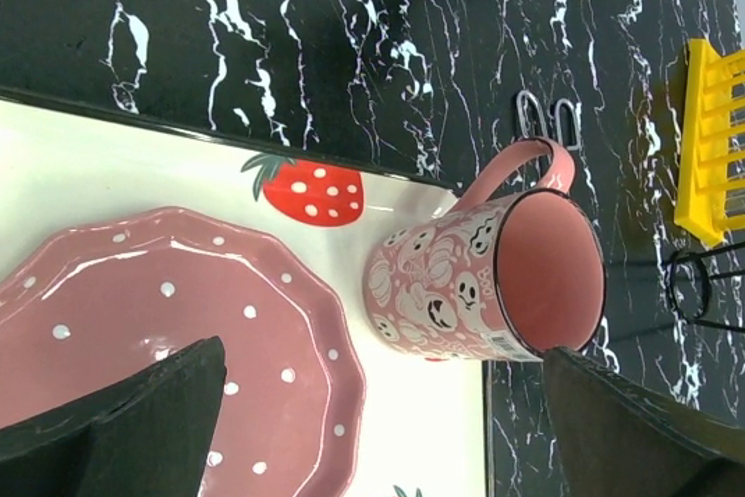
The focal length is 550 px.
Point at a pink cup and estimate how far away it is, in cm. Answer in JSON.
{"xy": [449, 286], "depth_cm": 27.2}
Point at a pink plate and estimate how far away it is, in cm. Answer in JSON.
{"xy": [114, 295], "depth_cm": 25.4}
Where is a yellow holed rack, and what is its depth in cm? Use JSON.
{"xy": [715, 75], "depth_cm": 62.3}
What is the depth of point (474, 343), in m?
0.278
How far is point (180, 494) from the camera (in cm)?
11.6
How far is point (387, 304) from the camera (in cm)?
31.9
